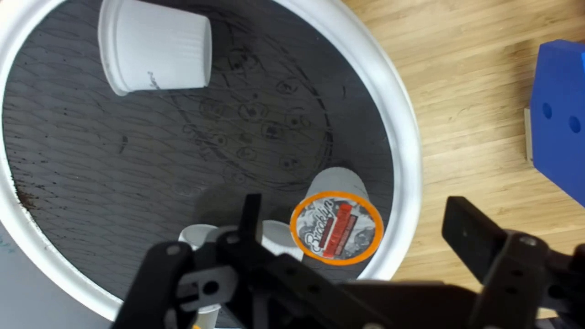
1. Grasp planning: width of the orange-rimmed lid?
5.1 centimeters
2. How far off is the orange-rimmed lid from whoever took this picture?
18.3 centimeters
